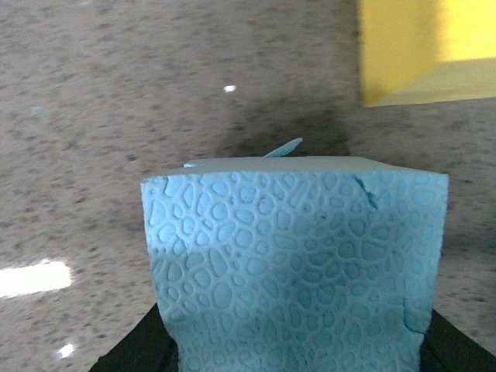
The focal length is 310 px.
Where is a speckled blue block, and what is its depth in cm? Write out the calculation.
Position in the image: (293, 265)
Edges: (151, 264), (437, 264)
Size in the image = 437 - 151 = 286 px
True size ≈ 6.0 cm
Depth = focal length × true size / size in the image = 310 × 6.0 / 286 = 6.5 cm
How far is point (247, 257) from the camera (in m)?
0.064
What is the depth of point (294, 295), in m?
0.064
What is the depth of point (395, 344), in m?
0.065
